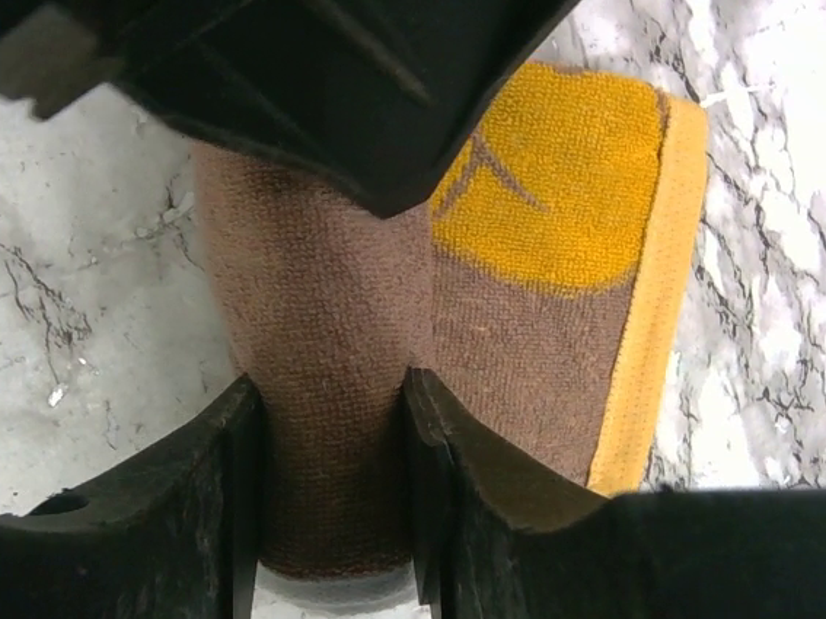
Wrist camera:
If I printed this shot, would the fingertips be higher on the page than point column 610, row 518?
Yes.
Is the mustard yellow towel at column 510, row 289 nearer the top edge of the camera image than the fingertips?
Yes.
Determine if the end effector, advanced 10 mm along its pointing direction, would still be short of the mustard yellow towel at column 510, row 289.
Yes.
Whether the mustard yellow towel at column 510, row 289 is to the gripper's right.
Yes.
